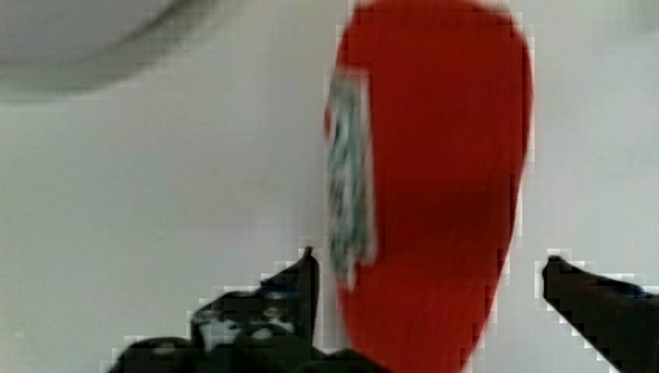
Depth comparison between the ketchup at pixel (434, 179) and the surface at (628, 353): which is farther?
the ketchup at pixel (434, 179)
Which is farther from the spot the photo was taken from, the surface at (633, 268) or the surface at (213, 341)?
the surface at (633, 268)
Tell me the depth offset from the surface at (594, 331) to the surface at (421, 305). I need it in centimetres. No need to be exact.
roughly 4cm
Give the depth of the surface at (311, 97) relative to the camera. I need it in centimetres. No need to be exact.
roughly 19cm
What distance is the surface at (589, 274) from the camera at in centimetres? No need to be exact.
roughly 14cm
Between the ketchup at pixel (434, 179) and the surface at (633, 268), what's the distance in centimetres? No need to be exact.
roughly 9cm
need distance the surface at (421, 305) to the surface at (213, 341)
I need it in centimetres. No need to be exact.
roughly 10cm
